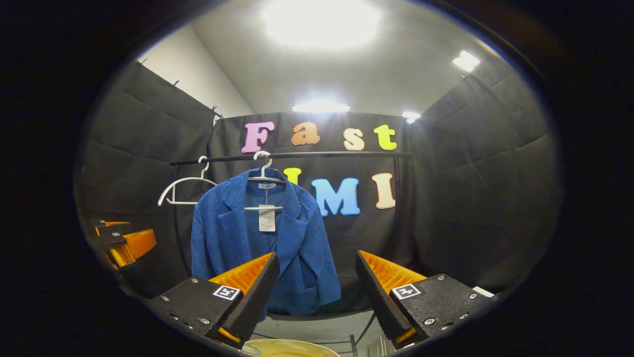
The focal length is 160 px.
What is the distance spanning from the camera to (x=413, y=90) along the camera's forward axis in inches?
75.95

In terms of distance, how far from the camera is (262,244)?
429mm

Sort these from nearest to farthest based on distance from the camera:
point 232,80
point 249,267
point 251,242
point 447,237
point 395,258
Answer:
1. point 249,267
2. point 251,242
3. point 447,237
4. point 395,258
5. point 232,80

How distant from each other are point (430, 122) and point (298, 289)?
137.2cm

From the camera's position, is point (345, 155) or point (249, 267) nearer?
point (249, 267)

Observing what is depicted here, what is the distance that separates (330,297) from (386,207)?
80.2 centimetres

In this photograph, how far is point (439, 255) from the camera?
0.64 meters

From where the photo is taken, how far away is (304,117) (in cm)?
126.0

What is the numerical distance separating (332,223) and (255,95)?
2.67 meters

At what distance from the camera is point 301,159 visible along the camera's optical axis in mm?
1165

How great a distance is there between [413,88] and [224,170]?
3.02 meters

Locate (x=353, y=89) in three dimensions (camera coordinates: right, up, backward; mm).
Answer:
(596, 1748, -2199)

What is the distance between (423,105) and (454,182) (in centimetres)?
270.1

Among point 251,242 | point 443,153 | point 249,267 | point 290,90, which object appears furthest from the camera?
point 290,90

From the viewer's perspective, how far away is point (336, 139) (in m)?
1.22

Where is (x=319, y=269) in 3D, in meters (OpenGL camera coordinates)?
(0.005, -0.340, -0.468)

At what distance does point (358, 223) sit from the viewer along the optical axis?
1057 mm

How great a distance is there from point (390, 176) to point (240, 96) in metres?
2.70

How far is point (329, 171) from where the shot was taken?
115.4 cm

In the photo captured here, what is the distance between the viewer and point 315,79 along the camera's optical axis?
6.465 ft

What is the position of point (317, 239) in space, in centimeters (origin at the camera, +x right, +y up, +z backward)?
(-0.2, -21.0, -47.9)

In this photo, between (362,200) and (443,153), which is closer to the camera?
(443,153)
